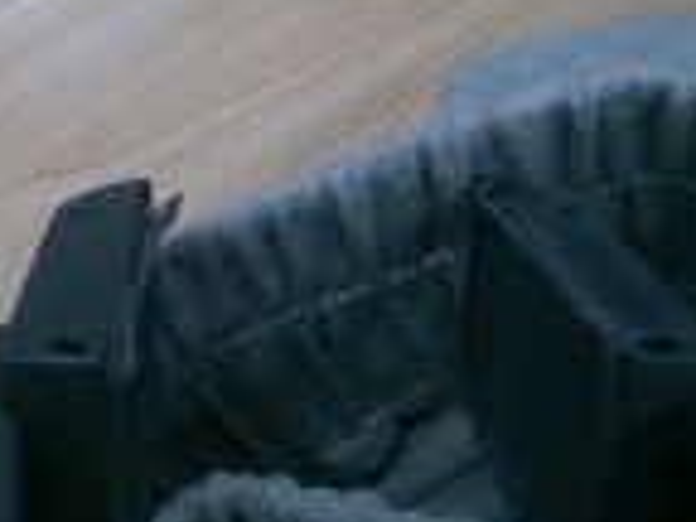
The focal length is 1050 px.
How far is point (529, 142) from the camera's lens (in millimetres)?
166

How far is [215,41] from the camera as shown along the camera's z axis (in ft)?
0.777

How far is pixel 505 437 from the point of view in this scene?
0.099 m

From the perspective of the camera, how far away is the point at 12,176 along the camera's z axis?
207 millimetres

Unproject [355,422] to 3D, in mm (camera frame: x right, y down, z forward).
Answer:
(0, 25, 166)

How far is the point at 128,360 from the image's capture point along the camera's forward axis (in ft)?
0.255

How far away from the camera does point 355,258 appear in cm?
16.2

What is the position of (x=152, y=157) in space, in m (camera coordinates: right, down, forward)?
(-0.041, -0.022, 0.216)

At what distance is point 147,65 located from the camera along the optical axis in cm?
22.9

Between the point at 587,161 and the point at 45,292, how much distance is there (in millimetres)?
104

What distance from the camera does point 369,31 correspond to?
0.247m

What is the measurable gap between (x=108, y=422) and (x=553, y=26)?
0.680ft

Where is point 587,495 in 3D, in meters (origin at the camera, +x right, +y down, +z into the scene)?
(0.017, 0.017, 0.082)

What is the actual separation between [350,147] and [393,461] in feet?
0.270

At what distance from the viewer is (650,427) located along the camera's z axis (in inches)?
3.08
